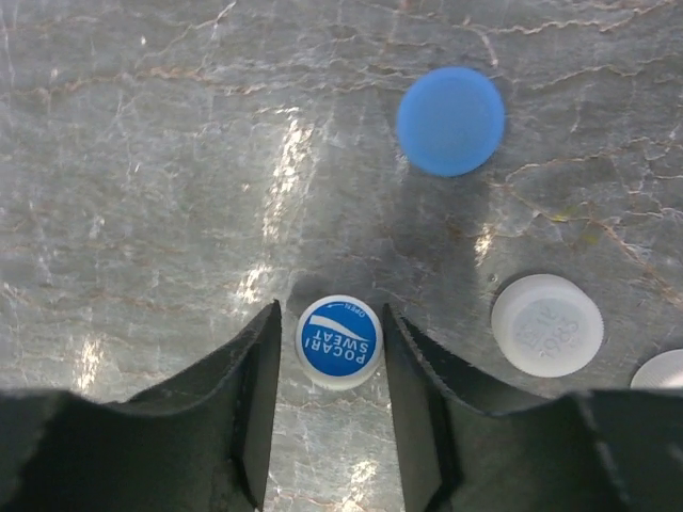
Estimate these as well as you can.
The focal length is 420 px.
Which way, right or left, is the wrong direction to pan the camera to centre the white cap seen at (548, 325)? left
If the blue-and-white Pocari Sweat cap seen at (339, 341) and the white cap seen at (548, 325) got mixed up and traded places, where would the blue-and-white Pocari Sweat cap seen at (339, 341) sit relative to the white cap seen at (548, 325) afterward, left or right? right
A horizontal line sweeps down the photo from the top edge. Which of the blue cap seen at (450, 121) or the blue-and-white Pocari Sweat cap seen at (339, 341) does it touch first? the blue cap
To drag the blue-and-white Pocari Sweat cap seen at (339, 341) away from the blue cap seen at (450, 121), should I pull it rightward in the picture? no
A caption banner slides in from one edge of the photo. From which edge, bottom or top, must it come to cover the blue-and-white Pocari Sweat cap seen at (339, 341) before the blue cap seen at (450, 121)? bottom
